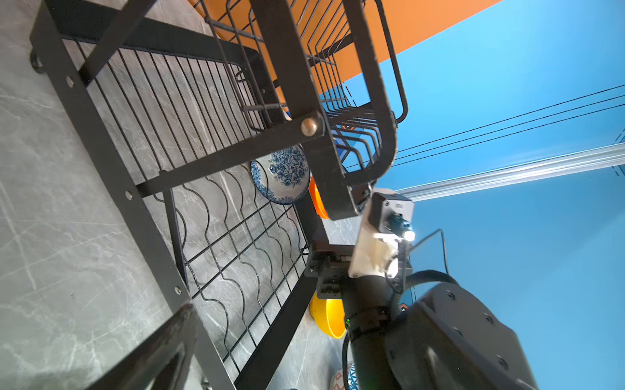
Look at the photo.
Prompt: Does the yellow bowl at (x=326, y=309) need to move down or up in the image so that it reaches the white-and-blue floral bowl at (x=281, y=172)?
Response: Up

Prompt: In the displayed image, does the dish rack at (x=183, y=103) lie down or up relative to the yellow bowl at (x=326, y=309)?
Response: Up

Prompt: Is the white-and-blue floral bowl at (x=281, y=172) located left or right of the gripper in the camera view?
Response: Left

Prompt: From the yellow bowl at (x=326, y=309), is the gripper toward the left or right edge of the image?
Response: Left

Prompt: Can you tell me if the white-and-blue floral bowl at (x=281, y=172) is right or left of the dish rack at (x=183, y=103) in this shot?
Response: Right

